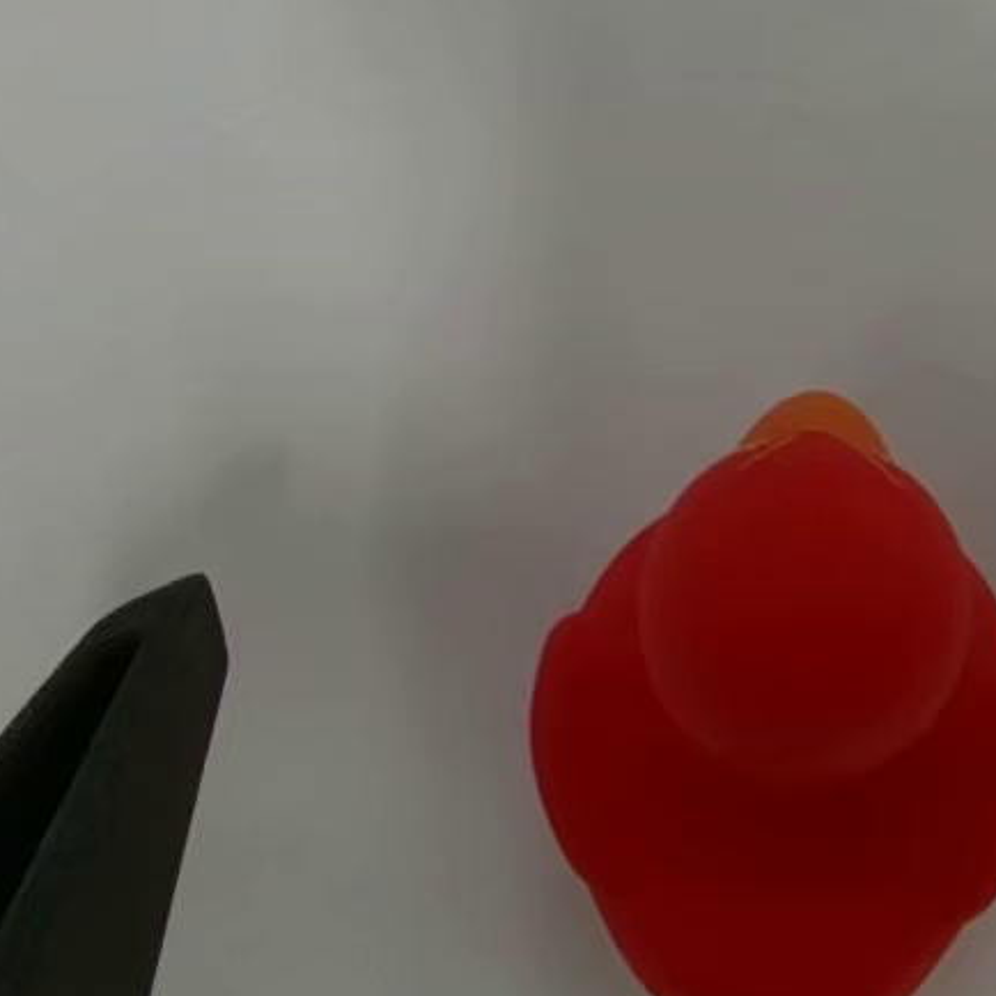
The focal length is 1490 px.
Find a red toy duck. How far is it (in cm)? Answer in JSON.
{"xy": [792, 698], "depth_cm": 11.3}
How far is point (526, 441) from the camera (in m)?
0.16
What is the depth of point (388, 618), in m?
0.16
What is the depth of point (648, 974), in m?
0.13
